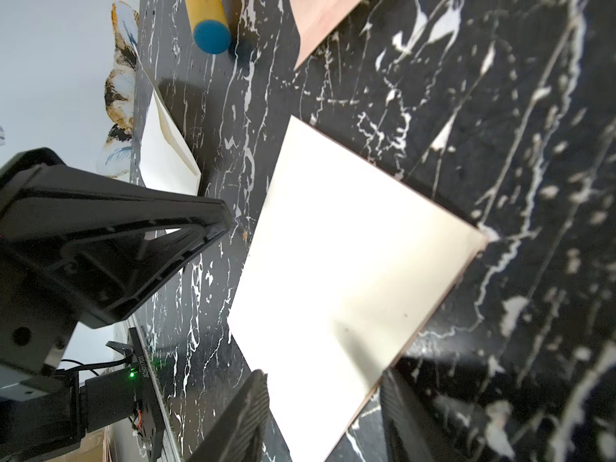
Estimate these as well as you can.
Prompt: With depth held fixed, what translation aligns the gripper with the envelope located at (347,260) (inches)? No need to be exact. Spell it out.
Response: Zero inches right, one inch up.

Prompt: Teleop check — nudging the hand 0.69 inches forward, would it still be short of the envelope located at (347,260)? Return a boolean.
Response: True

